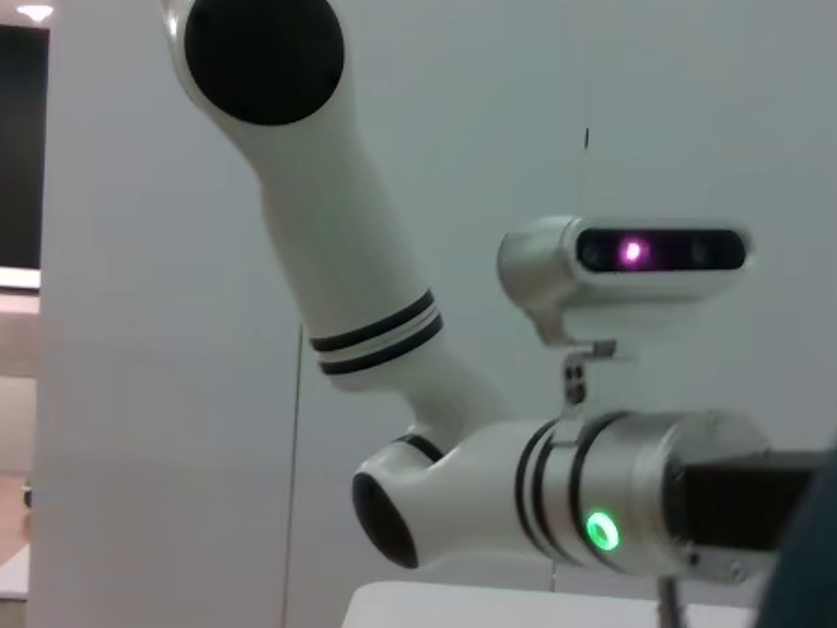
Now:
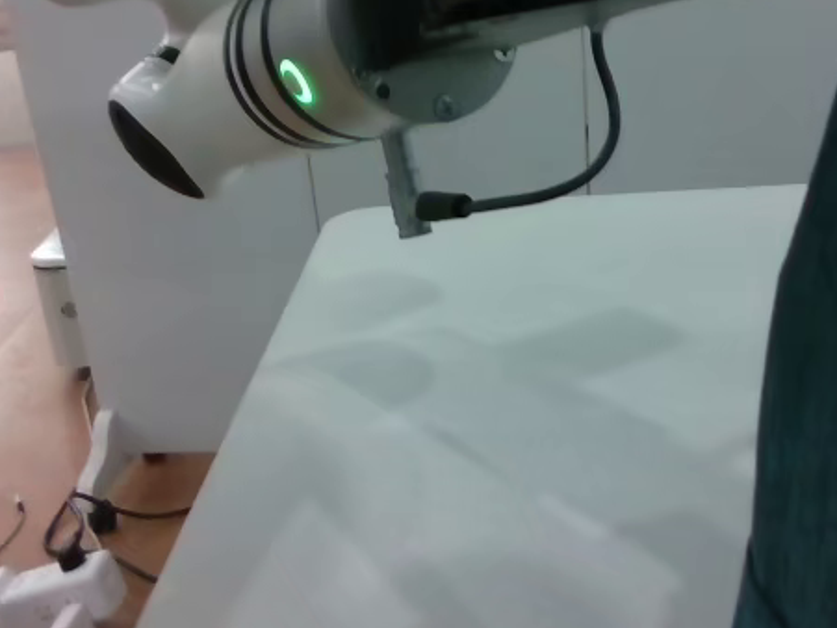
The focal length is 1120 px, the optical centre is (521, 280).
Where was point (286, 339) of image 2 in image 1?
out of view
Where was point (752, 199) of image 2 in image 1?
[733, 606]
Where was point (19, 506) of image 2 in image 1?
out of view
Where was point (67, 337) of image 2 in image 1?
out of view
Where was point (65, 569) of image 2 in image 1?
out of view
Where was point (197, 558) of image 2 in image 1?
out of view
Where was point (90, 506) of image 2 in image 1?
out of view
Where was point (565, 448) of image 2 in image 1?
out of view
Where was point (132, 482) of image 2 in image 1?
out of view
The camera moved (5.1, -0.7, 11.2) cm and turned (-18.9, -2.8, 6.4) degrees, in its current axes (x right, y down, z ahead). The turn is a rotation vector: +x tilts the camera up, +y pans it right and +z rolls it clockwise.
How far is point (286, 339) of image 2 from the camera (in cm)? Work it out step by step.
Same point in image 1: out of view, so can't triangulate
Estimated depth ≈ 49.6 cm
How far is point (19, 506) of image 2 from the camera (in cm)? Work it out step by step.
Same point in image 1: out of view, so can't triangulate
Estimated depth ≈ 186.8 cm
